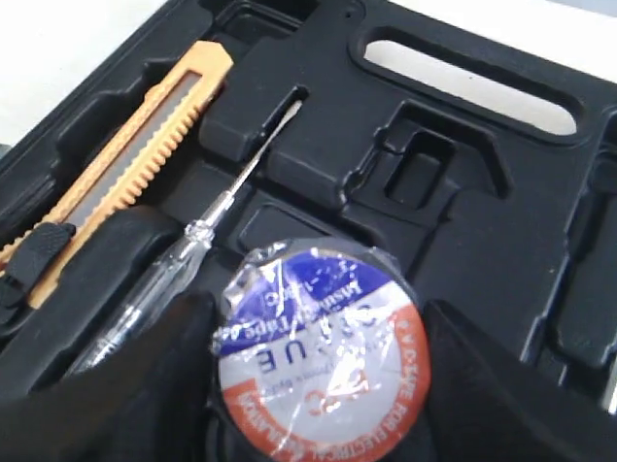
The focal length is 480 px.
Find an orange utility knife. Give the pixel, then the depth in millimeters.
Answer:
(134,162), 186 millimeters

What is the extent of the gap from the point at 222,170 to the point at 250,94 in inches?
1.30

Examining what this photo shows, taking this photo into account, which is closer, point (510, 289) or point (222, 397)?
point (222, 397)

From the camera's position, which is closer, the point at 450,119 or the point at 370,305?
the point at 370,305

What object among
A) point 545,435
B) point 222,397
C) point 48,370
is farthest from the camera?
point 48,370

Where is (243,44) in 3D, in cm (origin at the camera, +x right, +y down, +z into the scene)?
(-2.9, -8.4, 21.3)

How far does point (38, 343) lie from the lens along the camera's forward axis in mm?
154

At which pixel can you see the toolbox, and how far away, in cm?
(463, 220), 17.0 cm

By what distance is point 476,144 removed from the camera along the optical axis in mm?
187

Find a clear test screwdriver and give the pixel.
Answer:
(192,260)

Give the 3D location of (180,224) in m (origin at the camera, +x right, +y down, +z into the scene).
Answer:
(-0.047, -0.002, 0.177)

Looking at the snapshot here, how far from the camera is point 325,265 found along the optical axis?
0.111 meters

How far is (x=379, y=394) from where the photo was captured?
10.7 cm

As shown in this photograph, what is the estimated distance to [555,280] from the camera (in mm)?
160

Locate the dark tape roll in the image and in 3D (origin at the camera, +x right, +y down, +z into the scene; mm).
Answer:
(313, 347), at (1, 26, 108)

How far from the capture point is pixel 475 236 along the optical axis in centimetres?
16.7

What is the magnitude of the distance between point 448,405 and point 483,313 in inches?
2.36

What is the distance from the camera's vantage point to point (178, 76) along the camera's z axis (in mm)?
201

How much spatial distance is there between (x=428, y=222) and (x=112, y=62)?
147 millimetres

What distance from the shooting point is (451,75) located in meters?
0.204

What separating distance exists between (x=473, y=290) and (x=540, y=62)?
103 millimetres
